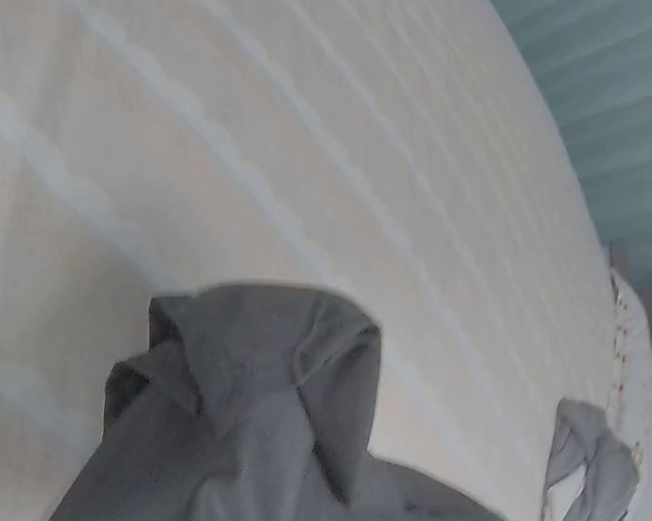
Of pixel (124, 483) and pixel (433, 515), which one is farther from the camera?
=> Pixel (433, 515).
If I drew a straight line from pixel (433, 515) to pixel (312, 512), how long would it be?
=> 13.8 centimeters.
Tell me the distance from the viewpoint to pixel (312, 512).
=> 19.0 centimeters.
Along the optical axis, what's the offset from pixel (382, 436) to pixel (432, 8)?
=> 27.4 centimeters.
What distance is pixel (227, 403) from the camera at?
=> 15.7 centimeters.
